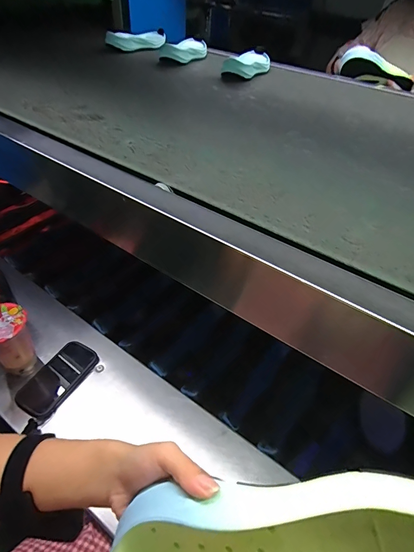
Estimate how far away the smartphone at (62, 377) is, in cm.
67.5
